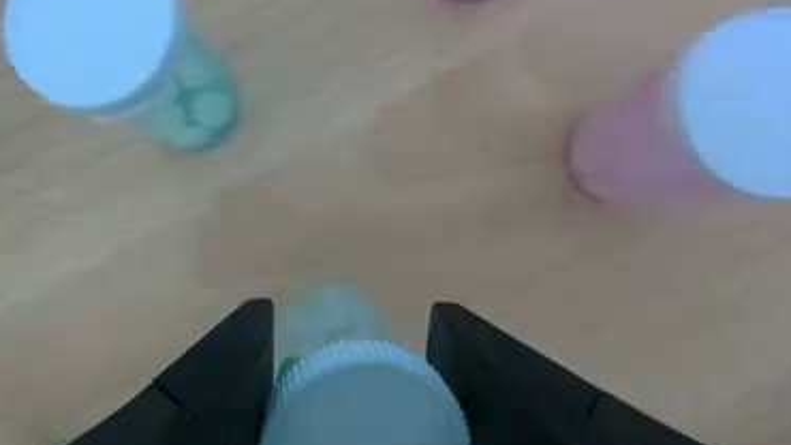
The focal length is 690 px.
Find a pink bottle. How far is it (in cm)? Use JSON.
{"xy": [755, 125], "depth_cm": 9.3}
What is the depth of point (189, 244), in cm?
16.3
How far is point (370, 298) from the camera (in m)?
0.158
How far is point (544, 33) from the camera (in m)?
0.156
